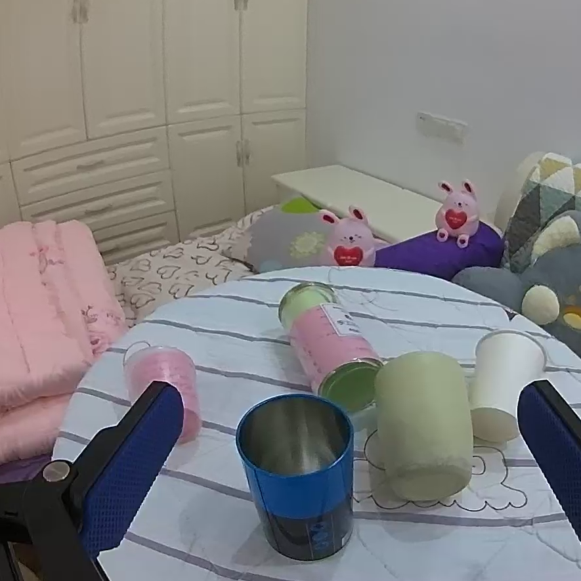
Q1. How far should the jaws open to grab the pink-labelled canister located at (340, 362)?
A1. 0.062 m.

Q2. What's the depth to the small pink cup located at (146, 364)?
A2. 0.310 m.

